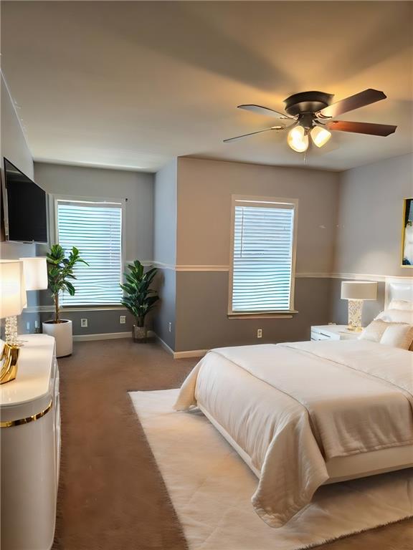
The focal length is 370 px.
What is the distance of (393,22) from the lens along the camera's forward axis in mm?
1892

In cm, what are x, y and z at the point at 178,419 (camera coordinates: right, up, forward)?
(-24, -126, 320)

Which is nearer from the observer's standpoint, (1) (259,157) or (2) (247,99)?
(2) (247,99)

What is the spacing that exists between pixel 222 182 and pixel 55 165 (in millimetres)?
2511

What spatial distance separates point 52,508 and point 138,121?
3.03 meters

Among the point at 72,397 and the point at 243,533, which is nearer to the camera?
the point at 243,533

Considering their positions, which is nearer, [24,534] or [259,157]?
[24,534]

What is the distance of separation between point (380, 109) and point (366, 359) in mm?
2033

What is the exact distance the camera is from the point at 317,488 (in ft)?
6.82

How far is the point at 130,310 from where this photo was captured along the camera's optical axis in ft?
18.8

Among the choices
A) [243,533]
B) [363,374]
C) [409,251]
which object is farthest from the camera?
[409,251]

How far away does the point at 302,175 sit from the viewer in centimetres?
535

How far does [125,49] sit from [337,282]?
14.4 feet

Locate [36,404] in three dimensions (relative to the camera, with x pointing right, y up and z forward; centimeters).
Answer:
(-74, -57, 160)

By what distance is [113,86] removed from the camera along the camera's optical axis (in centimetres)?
265

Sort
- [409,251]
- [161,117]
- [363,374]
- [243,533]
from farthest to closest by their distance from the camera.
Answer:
[409,251] → [161,117] → [363,374] → [243,533]

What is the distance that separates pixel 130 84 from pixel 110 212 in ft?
11.0

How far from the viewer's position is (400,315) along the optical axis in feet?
12.4

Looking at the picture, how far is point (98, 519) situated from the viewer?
2.00 metres

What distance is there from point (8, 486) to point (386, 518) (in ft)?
6.46

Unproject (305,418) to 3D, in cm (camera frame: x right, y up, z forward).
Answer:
(55, -80, 204)

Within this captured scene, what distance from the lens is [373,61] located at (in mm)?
2268

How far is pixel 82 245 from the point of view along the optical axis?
222 inches
